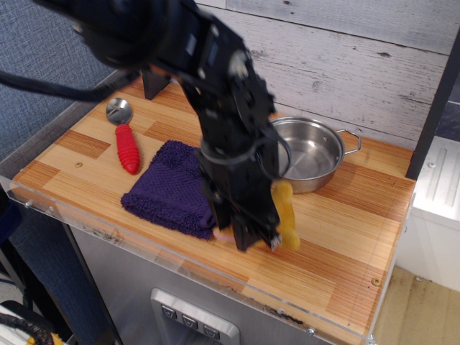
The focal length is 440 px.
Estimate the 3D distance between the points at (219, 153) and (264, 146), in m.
0.03
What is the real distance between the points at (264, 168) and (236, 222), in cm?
4.7
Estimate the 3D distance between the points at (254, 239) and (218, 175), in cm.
8.0
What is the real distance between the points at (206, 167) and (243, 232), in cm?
6.0
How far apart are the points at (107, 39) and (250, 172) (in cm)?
16.1
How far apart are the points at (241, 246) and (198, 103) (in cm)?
13.5
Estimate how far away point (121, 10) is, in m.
0.16
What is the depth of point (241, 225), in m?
0.33
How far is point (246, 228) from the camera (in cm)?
33.2
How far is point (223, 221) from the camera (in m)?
0.39
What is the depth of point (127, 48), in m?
0.17
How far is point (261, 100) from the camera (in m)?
0.28
